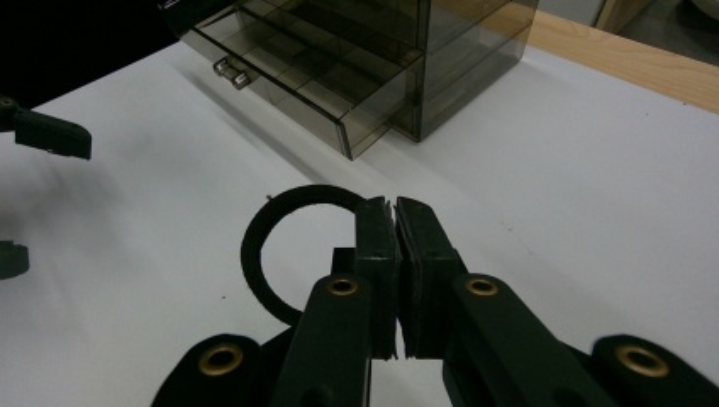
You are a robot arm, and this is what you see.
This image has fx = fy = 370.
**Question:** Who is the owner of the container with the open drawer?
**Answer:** The photo does not show who owns the container, so this cannot be determined.

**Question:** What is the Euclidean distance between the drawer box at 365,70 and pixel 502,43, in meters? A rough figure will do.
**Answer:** 0.10m

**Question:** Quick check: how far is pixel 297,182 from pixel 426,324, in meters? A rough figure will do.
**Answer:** 0.19m

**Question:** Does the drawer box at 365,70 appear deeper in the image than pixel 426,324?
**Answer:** yes

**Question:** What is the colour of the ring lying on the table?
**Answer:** Black.

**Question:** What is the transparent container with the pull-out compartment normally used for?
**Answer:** It is normally used for storing and organising small items.

